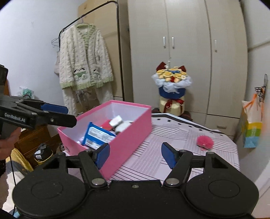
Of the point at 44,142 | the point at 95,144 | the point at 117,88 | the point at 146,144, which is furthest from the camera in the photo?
the point at 117,88

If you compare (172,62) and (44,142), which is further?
(44,142)

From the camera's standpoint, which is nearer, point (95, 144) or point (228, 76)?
point (95, 144)

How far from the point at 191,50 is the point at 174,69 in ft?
0.876

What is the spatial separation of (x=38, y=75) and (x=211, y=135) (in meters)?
1.756

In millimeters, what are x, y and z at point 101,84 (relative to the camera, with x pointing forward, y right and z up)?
(1246, -350, 337)

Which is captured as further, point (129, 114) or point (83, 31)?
point (83, 31)

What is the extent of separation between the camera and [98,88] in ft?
4.391

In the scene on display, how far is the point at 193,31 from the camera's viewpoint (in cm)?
75.2

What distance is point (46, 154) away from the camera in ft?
3.122

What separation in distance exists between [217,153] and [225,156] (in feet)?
0.105

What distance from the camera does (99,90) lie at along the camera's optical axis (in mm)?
1352

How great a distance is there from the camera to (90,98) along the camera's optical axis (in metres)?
1.579

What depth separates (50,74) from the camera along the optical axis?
50.17 inches

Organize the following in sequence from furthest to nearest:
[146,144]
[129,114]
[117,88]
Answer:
[117,88] > [129,114] > [146,144]

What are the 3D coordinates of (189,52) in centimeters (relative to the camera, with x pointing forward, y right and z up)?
(84.9, 44.1, 52.2)

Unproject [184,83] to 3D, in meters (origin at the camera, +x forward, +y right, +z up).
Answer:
(0.752, 0.322, 0.217)

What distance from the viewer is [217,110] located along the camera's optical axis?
940 millimetres

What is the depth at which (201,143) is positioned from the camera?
38.4cm

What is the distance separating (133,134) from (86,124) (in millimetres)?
205

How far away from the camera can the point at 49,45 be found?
1.121 m

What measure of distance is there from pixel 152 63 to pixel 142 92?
295mm

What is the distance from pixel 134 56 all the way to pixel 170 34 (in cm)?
38.9
